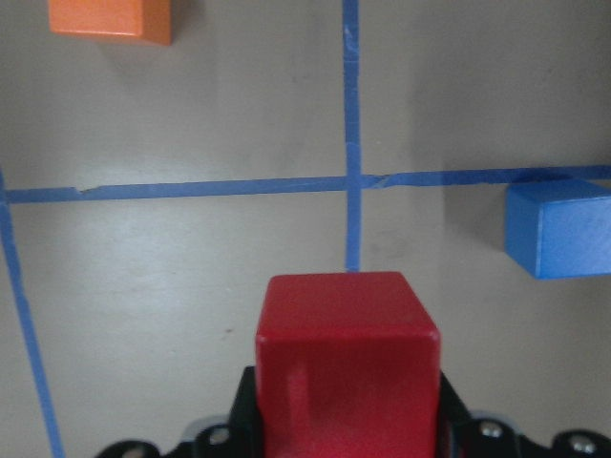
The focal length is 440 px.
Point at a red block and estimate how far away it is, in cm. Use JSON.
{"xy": [348, 341], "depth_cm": 11.7}
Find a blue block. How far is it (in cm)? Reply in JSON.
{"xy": [557, 219], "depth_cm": 25.2}
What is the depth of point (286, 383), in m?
0.119
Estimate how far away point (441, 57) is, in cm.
27.3
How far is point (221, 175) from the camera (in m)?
0.296
